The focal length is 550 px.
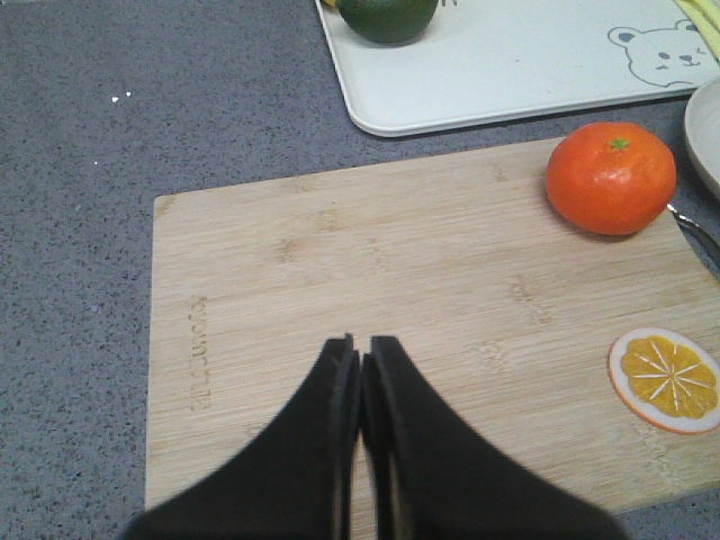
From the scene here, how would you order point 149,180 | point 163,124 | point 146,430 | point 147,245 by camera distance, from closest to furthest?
1. point 146,430
2. point 147,245
3. point 149,180
4. point 163,124

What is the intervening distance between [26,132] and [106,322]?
0.190 m

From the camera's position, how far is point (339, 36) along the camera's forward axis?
0.493m

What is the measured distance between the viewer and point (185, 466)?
10.15 inches

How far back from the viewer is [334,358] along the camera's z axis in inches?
4.24

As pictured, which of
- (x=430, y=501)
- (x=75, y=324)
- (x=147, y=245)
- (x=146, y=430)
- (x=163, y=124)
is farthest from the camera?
(x=163, y=124)

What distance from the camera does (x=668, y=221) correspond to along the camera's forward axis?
356 mm

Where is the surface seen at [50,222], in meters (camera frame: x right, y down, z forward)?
(-0.203, -0.016, 0.366)

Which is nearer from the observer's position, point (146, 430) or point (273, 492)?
point (273, 492)

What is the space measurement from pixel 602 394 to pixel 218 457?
191 millimetres

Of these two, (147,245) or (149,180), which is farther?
(149,180)

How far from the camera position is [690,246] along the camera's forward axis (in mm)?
343

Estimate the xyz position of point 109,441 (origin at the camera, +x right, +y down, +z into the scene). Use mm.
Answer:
(-126, 97, 281)

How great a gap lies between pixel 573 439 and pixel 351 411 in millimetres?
210

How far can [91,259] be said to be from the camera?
1.142 feet

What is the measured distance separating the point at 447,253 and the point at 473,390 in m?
0.087

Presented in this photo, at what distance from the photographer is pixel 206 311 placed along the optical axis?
308 millimetres

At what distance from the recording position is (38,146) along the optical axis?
1.339 ft

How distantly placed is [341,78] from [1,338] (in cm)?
29.0

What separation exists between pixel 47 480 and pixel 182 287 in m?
0.113

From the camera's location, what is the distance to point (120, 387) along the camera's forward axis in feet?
0.977

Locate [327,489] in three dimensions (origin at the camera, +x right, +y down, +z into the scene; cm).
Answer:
(-0.4, 2.8, 6.3)

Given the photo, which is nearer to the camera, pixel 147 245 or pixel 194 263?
pixel 194 263
